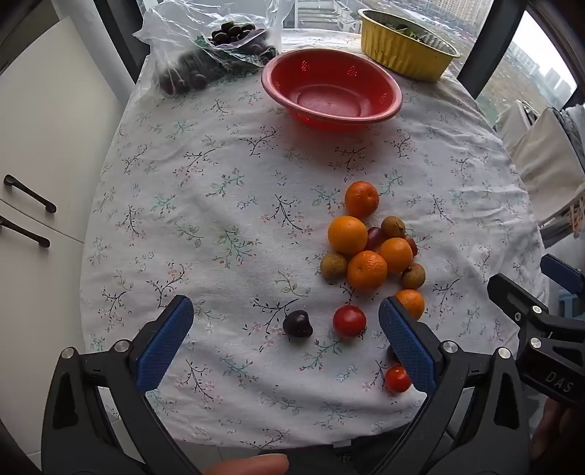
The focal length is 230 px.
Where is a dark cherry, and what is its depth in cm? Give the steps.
Pixel: (297, 323)
Opposite edges: (283, 330), (309, 321)
Size in pixels = sqrt((309 - 283)^2 + (330 - 321)^2) = 28 px
Physical size ≈ 2.5 cm
Depth = focal length * physical size / size in pixels = 230 * 2.5 / 28 = 20.5 cm
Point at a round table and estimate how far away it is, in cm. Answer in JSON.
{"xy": [227, 227], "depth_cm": 23.8}
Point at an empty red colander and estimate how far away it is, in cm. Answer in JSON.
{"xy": [331, 89], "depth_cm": 31.2}
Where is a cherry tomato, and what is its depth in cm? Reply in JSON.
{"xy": [348, 320], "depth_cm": 18.9}
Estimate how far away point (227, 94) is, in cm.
31.4
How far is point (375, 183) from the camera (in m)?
0.257
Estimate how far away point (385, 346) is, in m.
0.202
